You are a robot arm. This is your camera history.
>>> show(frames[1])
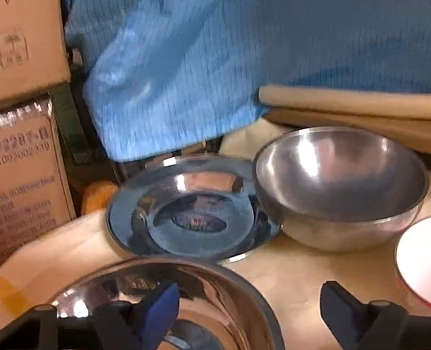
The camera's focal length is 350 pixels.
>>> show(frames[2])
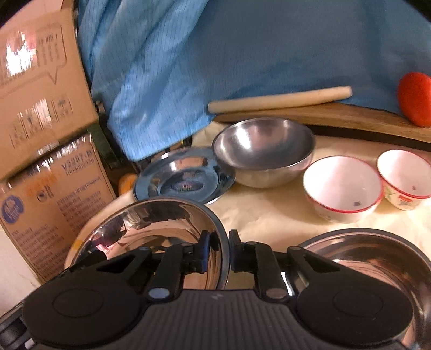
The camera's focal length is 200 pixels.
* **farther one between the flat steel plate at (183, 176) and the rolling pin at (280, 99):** the flat steel plate
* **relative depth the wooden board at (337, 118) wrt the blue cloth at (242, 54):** -1.8 inches
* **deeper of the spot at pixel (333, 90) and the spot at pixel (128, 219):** the spot at pixel (333, 90)
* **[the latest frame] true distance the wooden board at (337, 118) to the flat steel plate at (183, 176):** 9.4 inches
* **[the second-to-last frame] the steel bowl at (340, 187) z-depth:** 10.3 inches
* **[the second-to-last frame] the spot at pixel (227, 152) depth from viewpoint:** 15.4 inches
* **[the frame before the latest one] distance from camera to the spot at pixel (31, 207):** 11.4 inches
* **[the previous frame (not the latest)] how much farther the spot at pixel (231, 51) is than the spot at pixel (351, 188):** 2.7 inches
